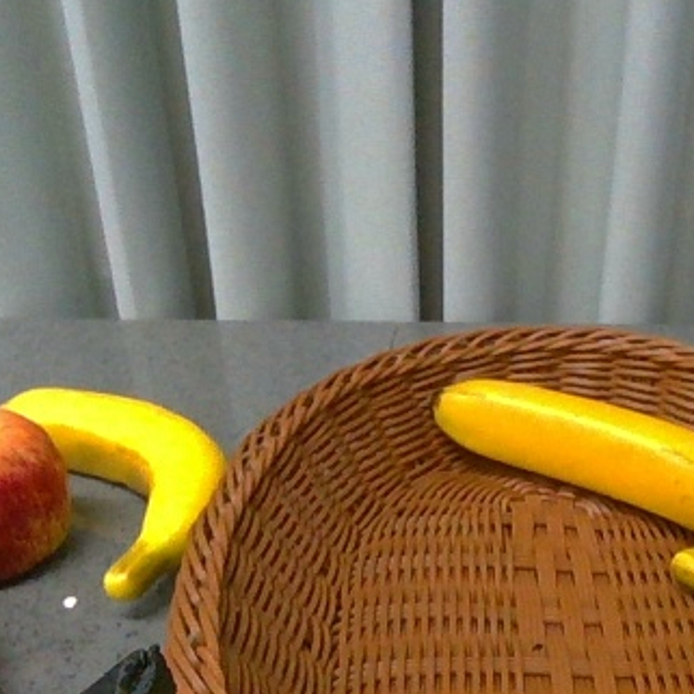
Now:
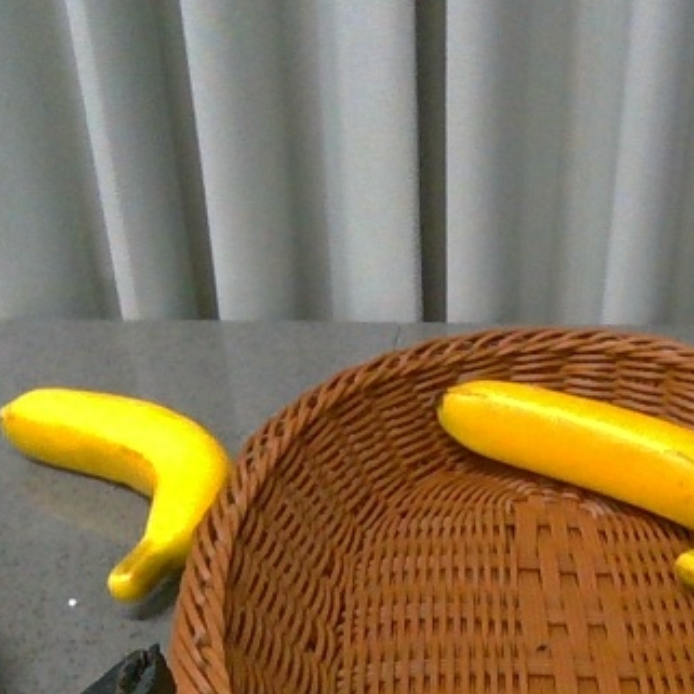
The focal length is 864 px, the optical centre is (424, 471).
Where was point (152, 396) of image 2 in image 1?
[149, 396]
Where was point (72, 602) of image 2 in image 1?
[68, 601]
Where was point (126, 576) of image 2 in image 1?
[122, 575]
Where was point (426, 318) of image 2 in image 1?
[424, 318]
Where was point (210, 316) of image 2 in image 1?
[207, 316]
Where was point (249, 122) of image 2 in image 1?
[246, 121]
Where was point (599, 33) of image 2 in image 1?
[596, 32]
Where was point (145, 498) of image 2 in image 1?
[142, 497]
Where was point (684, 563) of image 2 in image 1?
[680, 561]
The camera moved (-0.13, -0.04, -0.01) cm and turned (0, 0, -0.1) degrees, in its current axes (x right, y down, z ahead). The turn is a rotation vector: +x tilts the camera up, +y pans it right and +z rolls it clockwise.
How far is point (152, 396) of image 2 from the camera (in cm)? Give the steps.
Same point in image 1: (149, 396)
Lens distortion: small
Corrected for the turn = (149, 396) rotated by (0, 0, 0.1) degrees = (149, 396)
Disparity in x = 149 - 152 = -3 px, too small to triangulate
Estimated depth ≈ 53.3 cm
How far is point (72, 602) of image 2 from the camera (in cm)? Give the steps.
Same point in image 1: (68, 601)
Lens distortion: small
Corrected for the turn = (68, 601) rotated by (0, 0, 0.1) degrees = (68, 600)
Disparity in x = 68 - 72 = -4 px, too small to triangulate
Estimated depth ≈ 35.7 cm
